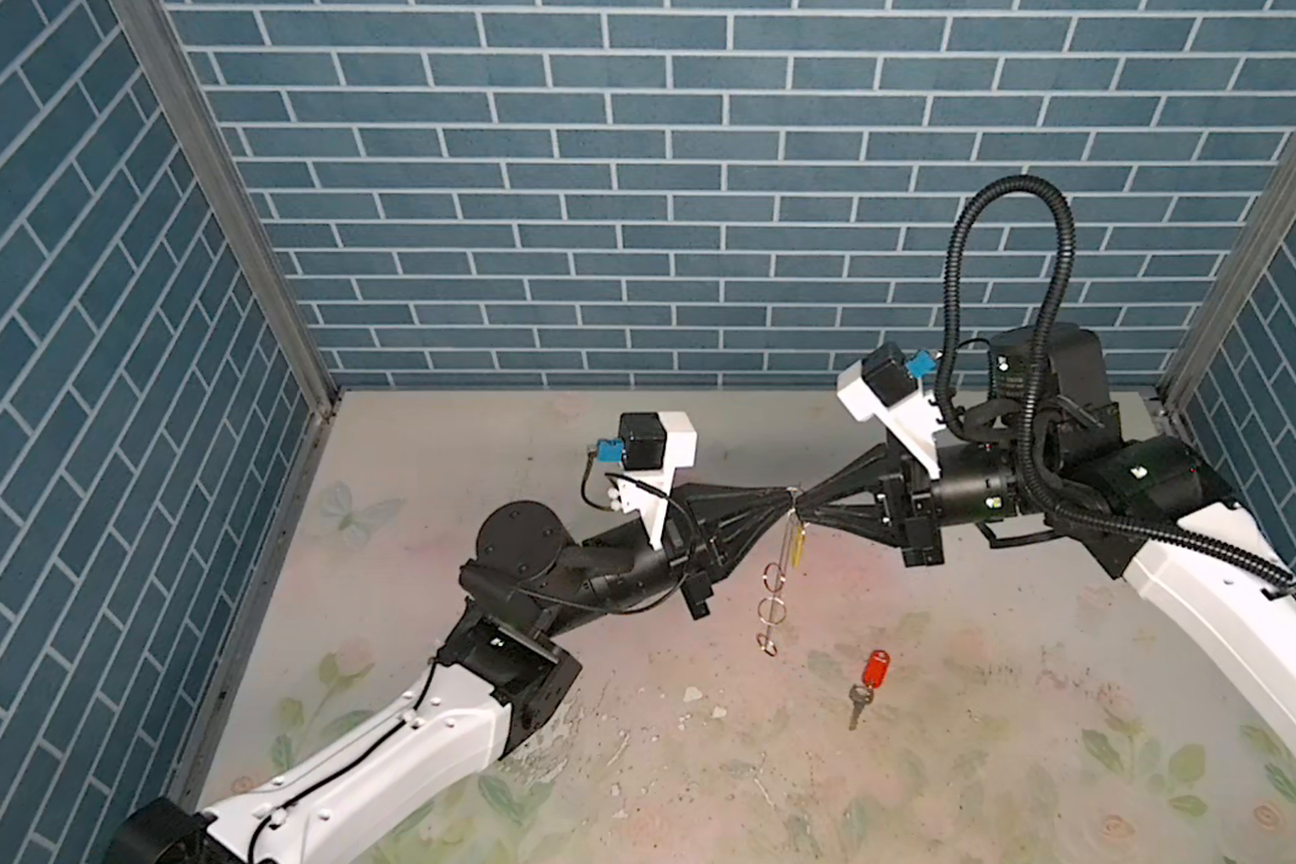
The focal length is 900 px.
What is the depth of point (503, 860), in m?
0.84
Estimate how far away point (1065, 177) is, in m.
1.02
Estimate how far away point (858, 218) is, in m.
1.05
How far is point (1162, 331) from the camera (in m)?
1.20
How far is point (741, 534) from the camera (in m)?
0.67
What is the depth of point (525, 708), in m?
0.59
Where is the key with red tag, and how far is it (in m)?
(874, 673), 0.969 m
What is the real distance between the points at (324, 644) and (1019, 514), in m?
0.75
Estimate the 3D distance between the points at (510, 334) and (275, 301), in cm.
28.8
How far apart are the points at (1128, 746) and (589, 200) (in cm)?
83.5
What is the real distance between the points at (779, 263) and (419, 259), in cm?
44.5
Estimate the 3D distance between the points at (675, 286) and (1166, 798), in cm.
78.9
